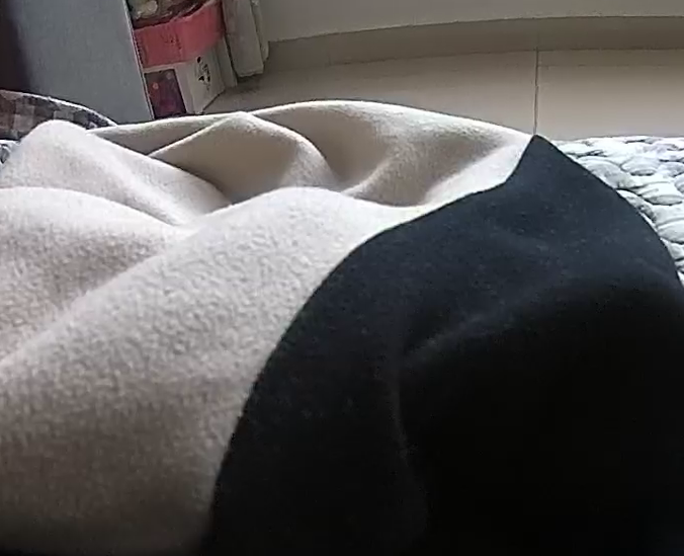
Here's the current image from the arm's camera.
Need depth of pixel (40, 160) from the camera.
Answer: 19.7cm
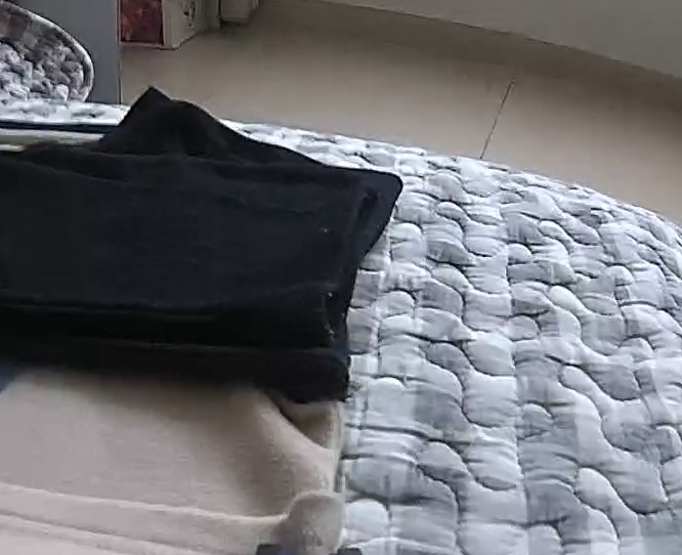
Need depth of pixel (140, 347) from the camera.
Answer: 21.5cm
